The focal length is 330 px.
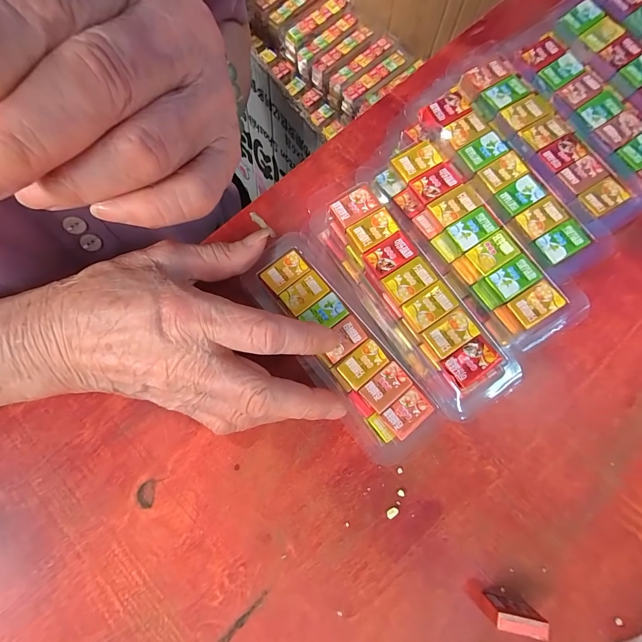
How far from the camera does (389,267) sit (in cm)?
17.7

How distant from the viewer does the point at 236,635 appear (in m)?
0.17

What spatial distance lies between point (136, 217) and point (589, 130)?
257mm

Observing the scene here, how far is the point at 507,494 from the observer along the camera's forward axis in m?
0.19

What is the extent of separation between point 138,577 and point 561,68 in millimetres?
389

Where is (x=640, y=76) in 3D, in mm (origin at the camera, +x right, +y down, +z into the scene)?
(200, -154, 217)

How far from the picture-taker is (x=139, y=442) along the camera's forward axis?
19.0cm

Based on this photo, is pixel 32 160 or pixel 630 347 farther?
pixel 630 347

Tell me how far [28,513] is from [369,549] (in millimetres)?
191

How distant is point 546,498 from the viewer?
0.19m

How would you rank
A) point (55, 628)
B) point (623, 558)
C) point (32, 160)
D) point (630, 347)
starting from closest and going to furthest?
1. point (32, 160)
2. point (55, 628)
3. point (623, 558)
4. point (630, 347)

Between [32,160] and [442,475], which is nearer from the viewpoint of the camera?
[32,160]

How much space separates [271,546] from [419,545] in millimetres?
82

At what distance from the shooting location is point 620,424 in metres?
0.21

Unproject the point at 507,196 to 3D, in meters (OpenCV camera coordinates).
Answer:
(0.105, -0.071, 0.192)

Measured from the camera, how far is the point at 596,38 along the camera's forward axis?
0.22 m

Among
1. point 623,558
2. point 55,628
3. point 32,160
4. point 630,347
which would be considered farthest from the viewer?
point 630,347

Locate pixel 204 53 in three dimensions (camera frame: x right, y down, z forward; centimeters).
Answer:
(-3.9, -9.0, 11.0)

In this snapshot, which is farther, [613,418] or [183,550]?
[613,418]

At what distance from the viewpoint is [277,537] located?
18.1 centimetres

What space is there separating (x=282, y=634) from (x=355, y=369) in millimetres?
142

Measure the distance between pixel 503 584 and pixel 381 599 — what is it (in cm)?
6.6

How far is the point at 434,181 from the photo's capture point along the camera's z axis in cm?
19.1
